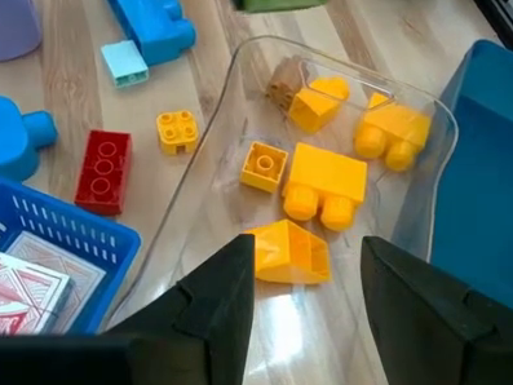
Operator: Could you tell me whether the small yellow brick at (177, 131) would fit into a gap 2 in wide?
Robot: Yep
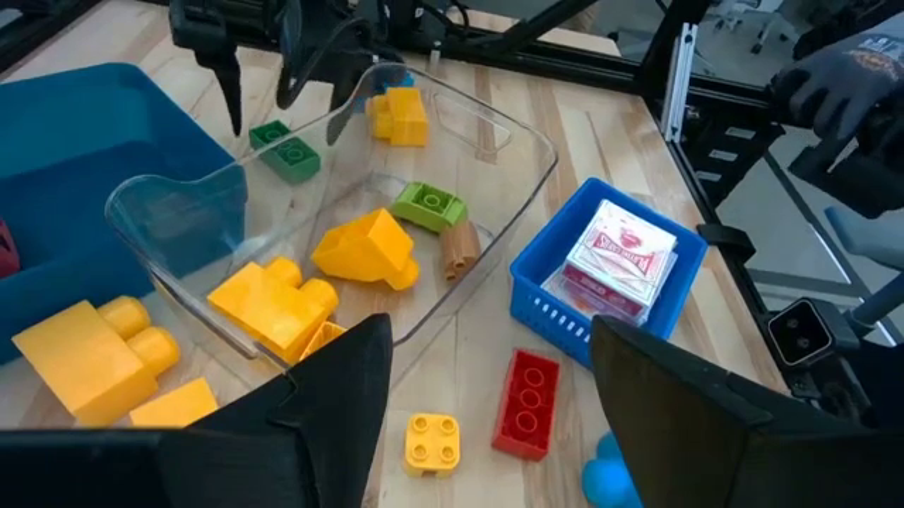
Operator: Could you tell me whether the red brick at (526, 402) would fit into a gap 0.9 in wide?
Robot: Nope
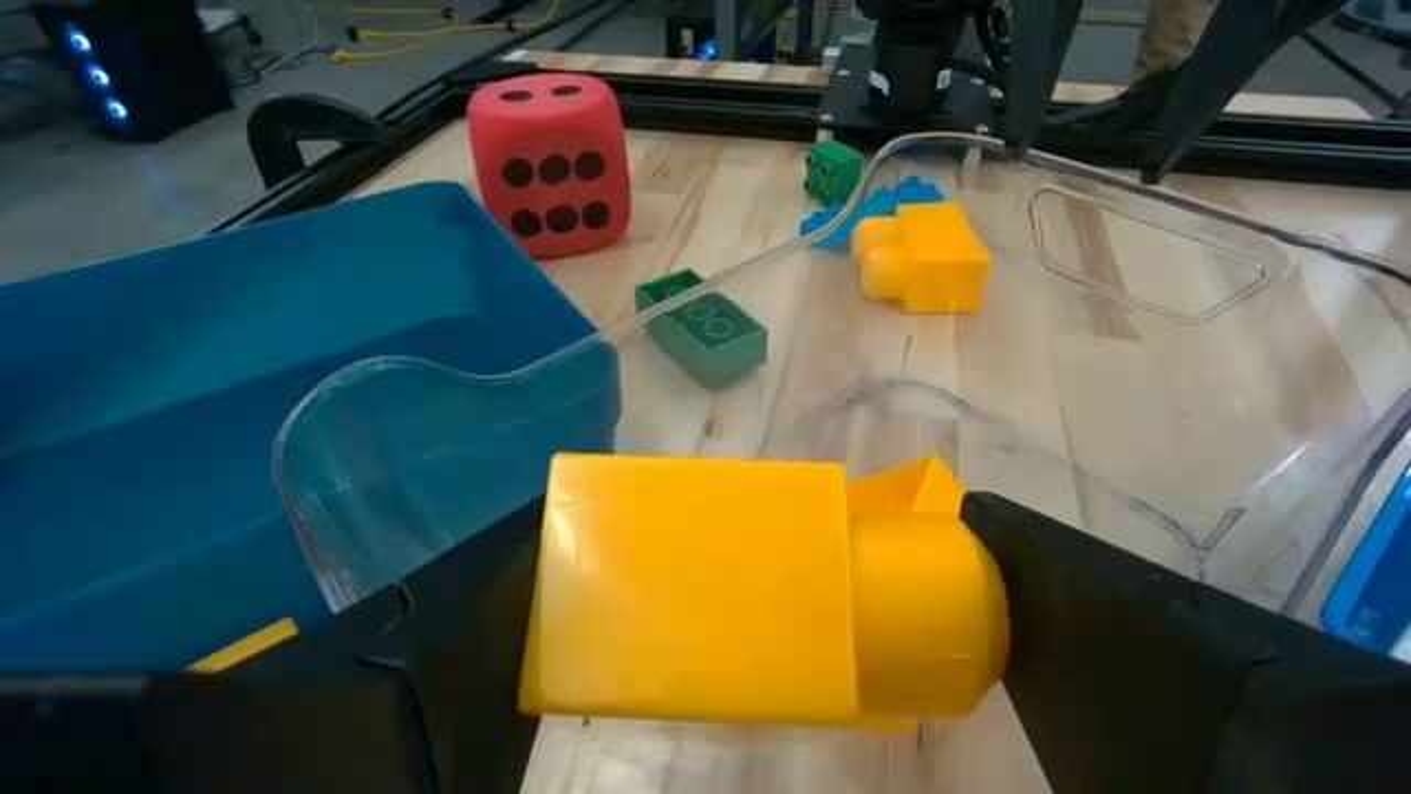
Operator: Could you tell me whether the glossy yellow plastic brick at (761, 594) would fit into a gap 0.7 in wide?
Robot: Nope
